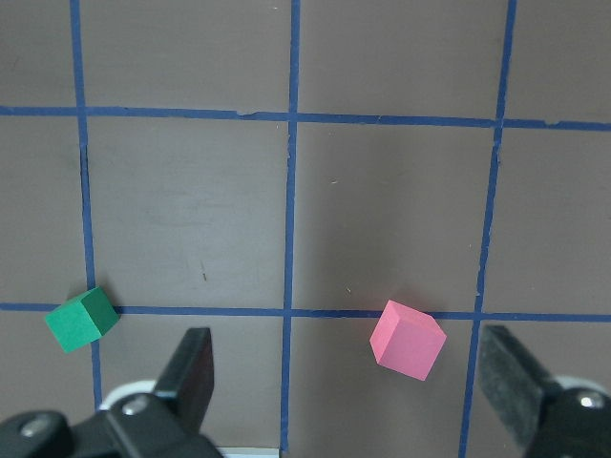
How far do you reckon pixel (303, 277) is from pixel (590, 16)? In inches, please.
17.4 inches

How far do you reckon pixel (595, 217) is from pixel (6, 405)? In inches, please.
30.4 inches

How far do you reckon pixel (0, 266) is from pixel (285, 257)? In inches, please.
13.5 inches

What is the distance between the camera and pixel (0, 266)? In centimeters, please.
53.2 centimeters

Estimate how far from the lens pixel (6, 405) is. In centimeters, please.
56.6 centimeters

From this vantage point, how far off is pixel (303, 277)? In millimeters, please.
545 millimeters

